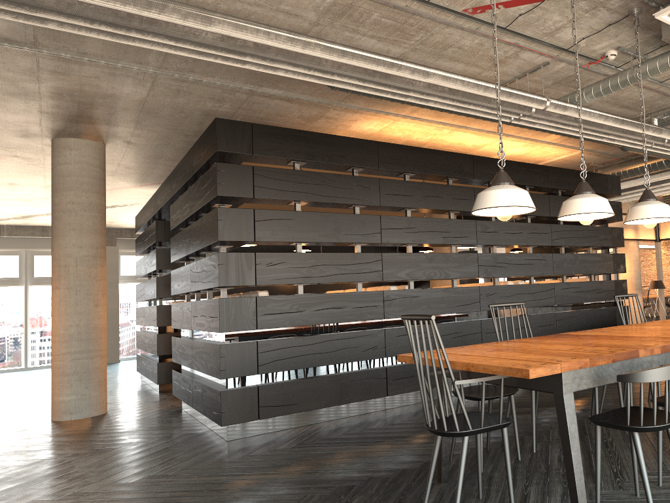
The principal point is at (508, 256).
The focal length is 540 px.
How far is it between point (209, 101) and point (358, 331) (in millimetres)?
2635

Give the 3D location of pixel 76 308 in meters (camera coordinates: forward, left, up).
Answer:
(5.98, 4.73, -0.57)

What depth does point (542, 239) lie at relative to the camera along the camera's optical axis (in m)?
7.01

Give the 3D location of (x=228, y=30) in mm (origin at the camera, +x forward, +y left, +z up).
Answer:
(3145, 1616, 1308)

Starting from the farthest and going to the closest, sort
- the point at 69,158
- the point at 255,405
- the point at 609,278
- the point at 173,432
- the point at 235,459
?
the point at 609,278 → the point at 69,158 → the point at 173,432 → the point at 255,405 → the point at 235,459

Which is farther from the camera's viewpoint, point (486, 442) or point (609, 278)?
point (609, 278)

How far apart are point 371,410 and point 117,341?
1038cm

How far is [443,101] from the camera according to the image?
4516 millimetres

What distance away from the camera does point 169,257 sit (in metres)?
7.50

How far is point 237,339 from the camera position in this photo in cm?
468

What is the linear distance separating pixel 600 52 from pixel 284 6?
2.48m

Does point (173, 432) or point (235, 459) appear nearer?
point (235, 459)

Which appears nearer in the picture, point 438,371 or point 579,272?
point 438,371

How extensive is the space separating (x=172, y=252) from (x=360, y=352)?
288 centimetres

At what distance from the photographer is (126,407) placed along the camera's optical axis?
6457mm

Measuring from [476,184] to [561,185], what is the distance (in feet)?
4.22

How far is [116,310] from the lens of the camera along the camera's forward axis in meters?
12.5

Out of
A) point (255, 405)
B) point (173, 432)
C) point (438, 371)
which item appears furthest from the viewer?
point (173, 432)

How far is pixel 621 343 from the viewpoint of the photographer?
310cm

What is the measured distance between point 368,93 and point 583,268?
4.01 m

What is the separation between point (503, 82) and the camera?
5.16 m

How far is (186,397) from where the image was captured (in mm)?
5676

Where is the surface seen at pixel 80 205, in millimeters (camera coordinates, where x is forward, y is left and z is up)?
(6068, 4767, 575)
